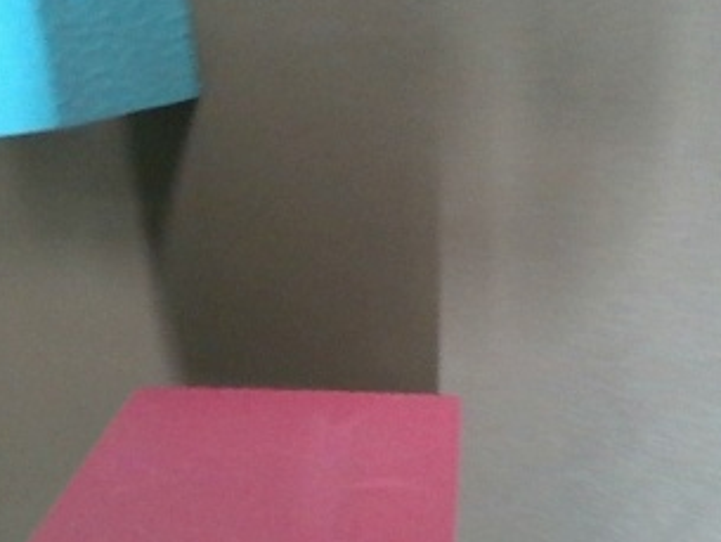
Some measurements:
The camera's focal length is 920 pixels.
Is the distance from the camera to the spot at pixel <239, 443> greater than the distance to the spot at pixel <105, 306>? No
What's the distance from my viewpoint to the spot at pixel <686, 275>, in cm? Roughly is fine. I'd say 19 cm.
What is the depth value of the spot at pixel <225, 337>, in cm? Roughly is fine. Close to 22 cm.
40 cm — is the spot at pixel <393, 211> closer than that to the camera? Yes
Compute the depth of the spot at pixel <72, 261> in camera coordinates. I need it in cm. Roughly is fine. Its depth is about 22 cm.
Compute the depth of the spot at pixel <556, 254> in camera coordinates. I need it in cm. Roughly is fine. The depth is 20 cm.
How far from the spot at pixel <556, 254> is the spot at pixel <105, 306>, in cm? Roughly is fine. Just about 11 cm.
